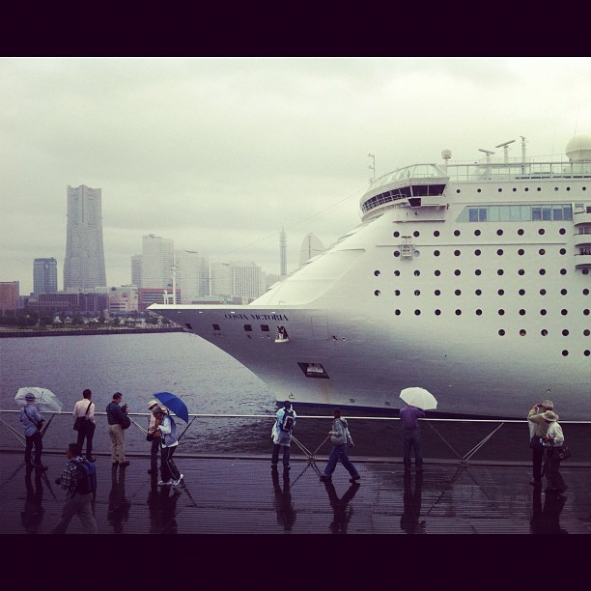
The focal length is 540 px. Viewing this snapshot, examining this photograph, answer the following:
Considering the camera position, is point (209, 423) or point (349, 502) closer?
point (349, 502)

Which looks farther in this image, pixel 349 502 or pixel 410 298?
pixel 410 298

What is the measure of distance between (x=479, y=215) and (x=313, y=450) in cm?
1202

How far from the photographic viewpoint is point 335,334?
19.6 metres

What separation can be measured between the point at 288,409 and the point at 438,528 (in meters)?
3.15

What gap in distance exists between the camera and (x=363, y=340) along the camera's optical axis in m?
19.5

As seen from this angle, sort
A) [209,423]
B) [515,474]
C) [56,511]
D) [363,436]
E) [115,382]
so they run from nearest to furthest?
[56,511], [515,474], [363,436], [209,423], [115,382]

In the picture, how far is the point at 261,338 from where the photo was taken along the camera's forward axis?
2078 centimetres

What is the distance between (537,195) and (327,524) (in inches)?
633

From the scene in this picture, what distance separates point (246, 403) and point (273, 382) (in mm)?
9782

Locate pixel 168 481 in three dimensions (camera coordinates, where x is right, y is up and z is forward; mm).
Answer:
(-2118, -3101, 8945)

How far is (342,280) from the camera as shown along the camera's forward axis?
1991cm

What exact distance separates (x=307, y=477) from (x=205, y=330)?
1298 centimetres

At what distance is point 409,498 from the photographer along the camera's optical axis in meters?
8.55

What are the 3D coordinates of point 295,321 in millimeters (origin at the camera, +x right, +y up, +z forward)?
(-18, -946, 19812)

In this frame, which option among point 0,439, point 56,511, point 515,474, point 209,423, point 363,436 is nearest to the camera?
point 56,511

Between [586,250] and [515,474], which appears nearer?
[515,474]

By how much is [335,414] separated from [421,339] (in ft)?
35.3

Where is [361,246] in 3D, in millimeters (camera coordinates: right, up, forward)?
(2500, 1843, 20266)

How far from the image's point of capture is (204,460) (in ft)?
34.2

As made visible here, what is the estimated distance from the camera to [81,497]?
6078 mm

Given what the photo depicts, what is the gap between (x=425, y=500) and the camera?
8.46 meters

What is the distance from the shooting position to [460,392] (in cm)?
1931
